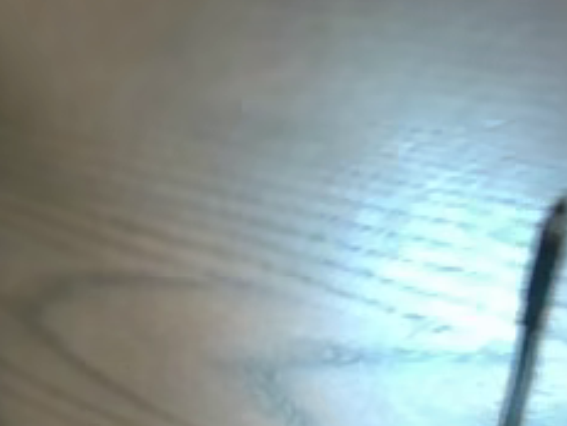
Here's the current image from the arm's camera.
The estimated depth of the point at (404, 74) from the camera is 24.3 cm.
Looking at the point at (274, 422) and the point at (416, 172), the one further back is the point at (274, 422).
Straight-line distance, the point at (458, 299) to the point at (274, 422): 9.5 cm.
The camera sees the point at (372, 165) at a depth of 25.7 cm.
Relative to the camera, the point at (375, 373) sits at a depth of 28.7 cm.
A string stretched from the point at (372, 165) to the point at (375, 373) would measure 7.9 cm.
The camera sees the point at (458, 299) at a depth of 26.4 cm.
